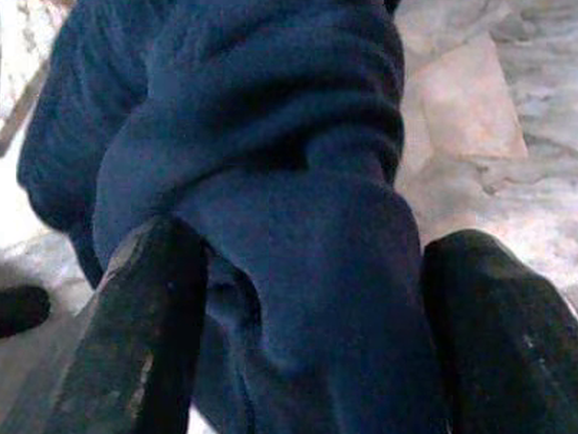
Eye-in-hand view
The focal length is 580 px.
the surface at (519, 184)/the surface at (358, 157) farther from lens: the surface at (519, 184)
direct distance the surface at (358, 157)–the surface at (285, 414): 4 cm
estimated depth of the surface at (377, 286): 8 cm
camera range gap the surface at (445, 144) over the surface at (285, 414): 96 cm
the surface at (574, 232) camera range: 102 cm
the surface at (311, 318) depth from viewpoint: 8 cm
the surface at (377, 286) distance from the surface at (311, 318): 1 cm
